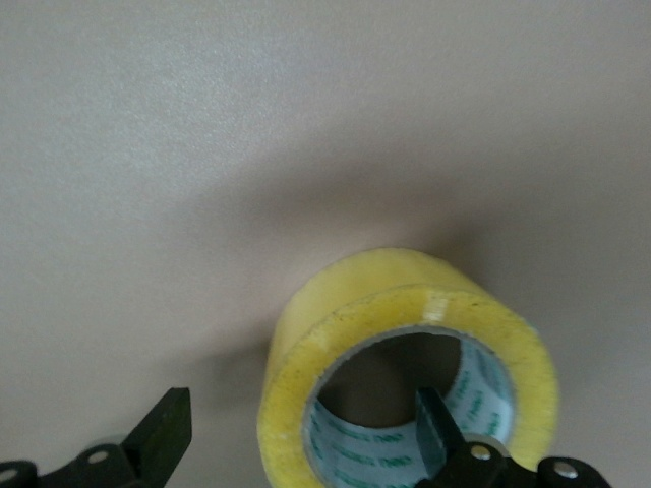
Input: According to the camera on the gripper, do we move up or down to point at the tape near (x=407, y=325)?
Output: up
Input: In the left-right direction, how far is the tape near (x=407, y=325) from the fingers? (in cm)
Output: right: 3.5 cm
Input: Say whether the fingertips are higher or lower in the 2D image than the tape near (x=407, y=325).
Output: lower
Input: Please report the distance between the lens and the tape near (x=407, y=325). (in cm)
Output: 12.5 cm
